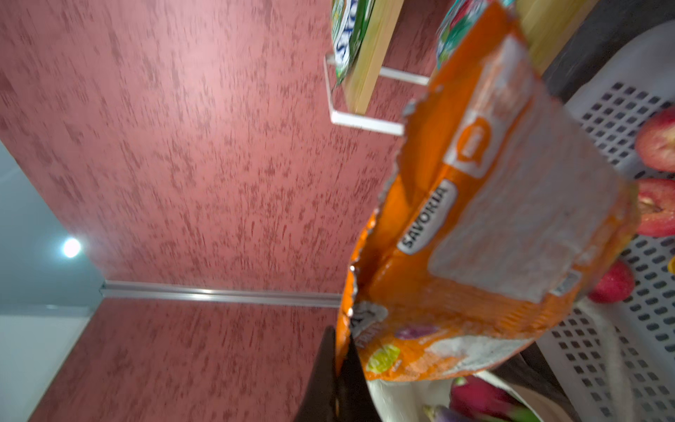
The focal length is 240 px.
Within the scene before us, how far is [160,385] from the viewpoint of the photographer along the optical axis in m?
0.675

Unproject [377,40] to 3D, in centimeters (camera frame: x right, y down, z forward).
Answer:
(4.1, -14.6, 22.4)

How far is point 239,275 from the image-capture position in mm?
822

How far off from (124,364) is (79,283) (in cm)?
30.5

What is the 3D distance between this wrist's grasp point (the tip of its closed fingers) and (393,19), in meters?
0.242

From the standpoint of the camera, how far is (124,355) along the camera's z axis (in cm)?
70.1

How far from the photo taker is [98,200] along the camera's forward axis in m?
0.556

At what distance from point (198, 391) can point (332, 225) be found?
59.6 cm

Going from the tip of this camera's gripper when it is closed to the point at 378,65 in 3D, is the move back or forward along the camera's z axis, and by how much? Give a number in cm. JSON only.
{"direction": "forward", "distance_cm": 14.1}

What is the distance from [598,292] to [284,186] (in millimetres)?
537

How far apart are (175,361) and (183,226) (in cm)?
40.8

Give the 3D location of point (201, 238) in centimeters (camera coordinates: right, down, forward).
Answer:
(-37.6, 9.1, 67.7)

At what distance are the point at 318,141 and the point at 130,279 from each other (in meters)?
0.785

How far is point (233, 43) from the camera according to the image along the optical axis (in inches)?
15.00

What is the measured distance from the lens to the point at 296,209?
63.3 cm

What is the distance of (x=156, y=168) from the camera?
513 mm

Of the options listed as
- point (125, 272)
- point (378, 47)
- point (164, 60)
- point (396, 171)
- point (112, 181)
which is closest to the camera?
point (396, 171)

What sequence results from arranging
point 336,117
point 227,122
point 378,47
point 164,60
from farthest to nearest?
point 227,122
point 164,60
point 336,117
point 378,47

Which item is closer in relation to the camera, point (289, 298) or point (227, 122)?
point (227, 122)

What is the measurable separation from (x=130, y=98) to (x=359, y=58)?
1.372 ft

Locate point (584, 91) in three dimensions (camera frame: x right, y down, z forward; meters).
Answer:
(0.266, -0.112, 0.251)

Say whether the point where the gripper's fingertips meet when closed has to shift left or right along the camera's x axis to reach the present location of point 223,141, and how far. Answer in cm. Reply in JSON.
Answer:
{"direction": "left", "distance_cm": 22.5}

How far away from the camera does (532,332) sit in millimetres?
108

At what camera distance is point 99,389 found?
63.8 cm

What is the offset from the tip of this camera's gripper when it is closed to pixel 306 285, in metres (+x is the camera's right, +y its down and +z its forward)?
(-0.104, 0.237, 0.809)

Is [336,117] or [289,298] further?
[289,298]

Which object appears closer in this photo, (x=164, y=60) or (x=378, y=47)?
(x=378, y=47)
